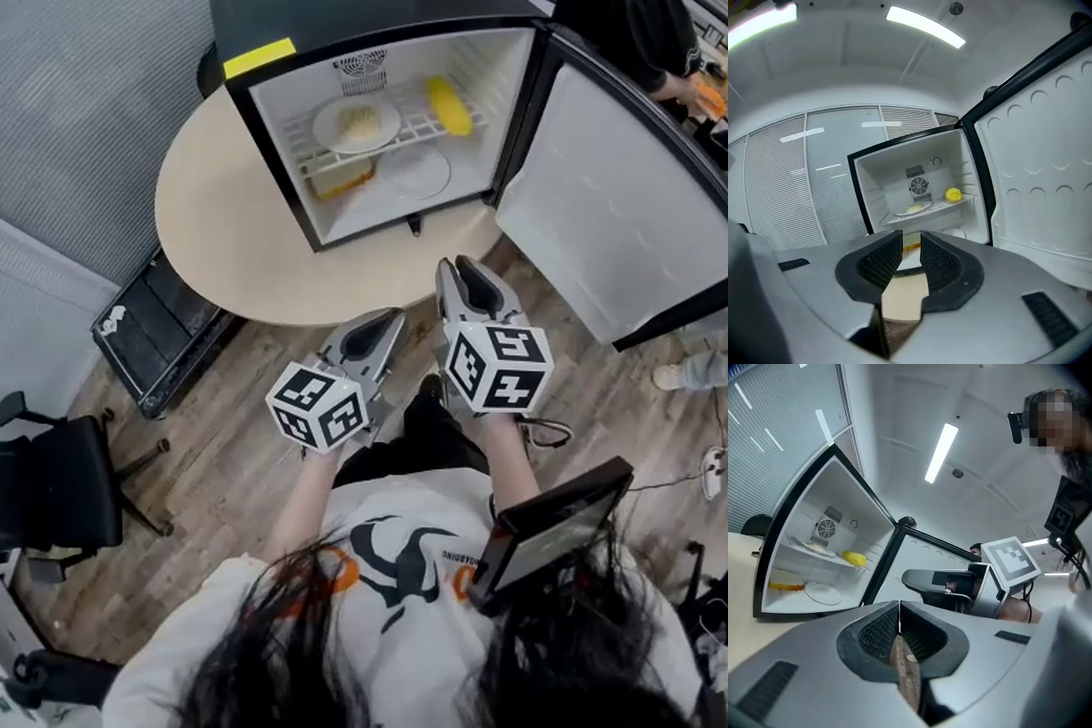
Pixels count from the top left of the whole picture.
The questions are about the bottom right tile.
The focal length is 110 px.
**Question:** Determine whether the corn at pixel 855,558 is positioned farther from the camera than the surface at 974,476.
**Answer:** no

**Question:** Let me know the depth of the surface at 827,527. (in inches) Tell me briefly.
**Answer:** Approximately 14.4 in.

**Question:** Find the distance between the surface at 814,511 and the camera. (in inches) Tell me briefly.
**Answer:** Close to 12.1 in.

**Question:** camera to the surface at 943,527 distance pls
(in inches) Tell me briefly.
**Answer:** 119.0 in, roughly.

